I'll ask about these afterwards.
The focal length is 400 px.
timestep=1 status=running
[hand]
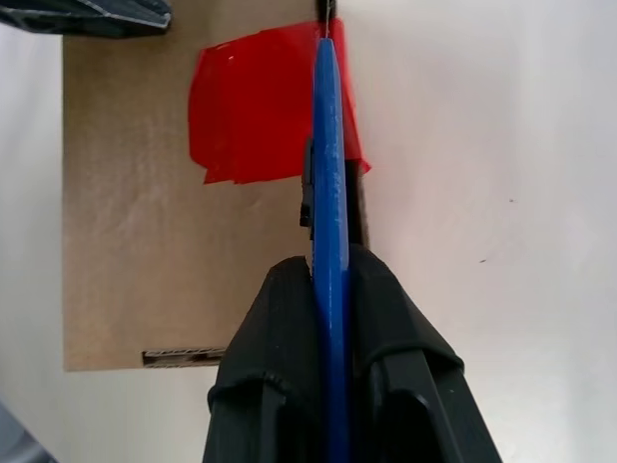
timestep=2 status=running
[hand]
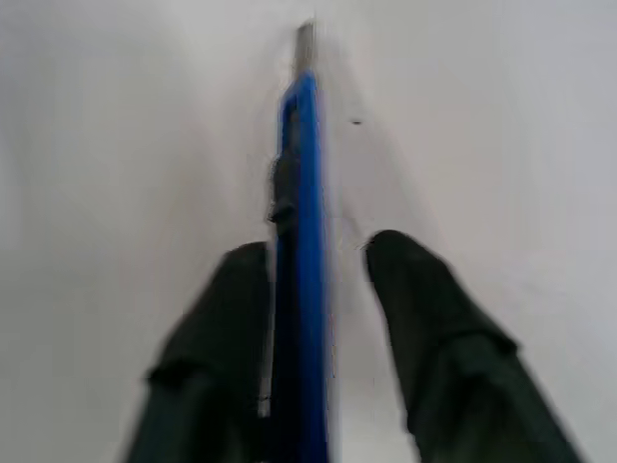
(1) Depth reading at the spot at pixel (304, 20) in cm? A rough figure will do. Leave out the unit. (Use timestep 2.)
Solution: 14
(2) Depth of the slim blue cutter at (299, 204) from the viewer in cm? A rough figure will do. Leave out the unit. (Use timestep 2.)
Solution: 9
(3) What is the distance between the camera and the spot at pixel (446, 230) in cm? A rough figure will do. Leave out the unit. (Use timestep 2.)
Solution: 12
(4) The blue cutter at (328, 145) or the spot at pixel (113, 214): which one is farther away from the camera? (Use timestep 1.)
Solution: spot at pixel (113, 214)
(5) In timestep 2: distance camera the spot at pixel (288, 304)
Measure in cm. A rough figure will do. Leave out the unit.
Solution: 8
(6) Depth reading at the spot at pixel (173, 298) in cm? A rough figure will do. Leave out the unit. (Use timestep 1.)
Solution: 12
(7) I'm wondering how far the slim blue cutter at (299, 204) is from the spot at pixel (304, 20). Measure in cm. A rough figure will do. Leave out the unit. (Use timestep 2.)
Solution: 9
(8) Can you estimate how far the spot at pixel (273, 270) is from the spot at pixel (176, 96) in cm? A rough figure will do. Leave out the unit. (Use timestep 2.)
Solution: 8
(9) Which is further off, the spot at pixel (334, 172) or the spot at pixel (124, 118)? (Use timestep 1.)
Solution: spot at pixel (124, 118)
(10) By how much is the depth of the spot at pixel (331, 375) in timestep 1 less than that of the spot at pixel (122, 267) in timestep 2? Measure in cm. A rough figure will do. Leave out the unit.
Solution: 5
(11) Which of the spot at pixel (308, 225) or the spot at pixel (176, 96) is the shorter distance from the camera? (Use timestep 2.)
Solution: spot at pixel (308, 225)
